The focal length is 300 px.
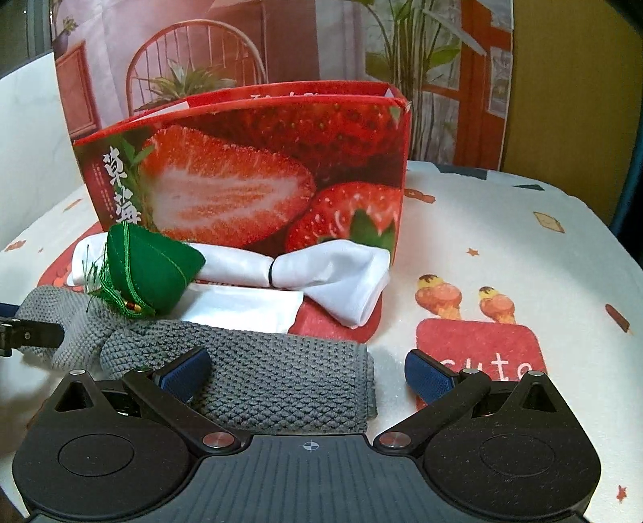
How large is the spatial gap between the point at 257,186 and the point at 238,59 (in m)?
0.524

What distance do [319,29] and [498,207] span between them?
1.565ft

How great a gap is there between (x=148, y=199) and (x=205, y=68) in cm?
51.5

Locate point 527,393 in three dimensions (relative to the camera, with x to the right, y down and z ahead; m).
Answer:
(0.065, 0.033, 0.066)

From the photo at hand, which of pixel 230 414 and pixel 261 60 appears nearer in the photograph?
pixel 230 414

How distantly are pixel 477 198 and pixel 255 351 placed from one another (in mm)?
345

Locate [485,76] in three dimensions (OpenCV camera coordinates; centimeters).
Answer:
(35.4, -40.1, 41.3)

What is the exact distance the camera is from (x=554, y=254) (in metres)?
0.239

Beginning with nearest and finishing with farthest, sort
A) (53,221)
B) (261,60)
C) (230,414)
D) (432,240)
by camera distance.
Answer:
(230,414) < (432,240) < (53,221) < (261,60)

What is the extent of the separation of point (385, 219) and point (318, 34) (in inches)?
20.07

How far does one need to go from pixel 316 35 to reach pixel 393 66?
16.6 cm

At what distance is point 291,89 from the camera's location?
352mm

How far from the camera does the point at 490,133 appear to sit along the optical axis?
1.590 feet

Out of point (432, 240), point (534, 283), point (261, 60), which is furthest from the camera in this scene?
point (261, 60)

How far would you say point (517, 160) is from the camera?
0.485m

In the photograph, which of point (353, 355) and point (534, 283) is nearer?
point (353, 355)

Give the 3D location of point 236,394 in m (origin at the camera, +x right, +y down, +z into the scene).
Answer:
(-0.030, 0.049, 0.121)

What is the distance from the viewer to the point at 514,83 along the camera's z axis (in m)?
0.393

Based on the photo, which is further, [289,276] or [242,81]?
[242,81]

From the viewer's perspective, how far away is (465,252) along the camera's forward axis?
24.9 cm

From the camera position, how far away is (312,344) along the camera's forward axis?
138 mm

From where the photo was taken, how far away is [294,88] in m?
0.350

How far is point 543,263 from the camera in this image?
0.228 meters
